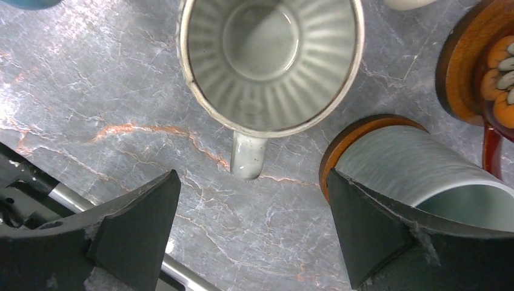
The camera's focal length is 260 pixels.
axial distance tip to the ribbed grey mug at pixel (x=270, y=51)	92 millimeters.
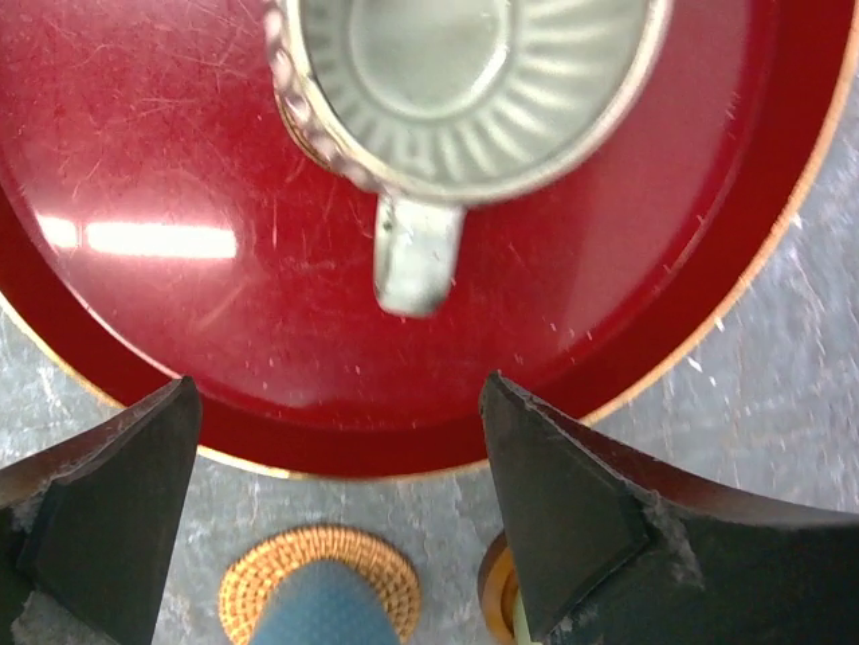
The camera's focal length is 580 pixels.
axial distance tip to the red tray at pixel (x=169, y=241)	82 millimeters.
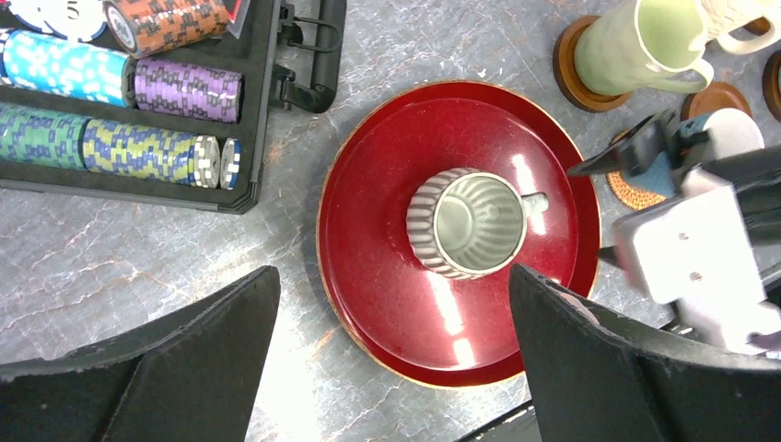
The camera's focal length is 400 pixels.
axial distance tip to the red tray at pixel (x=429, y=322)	96 millimeters.
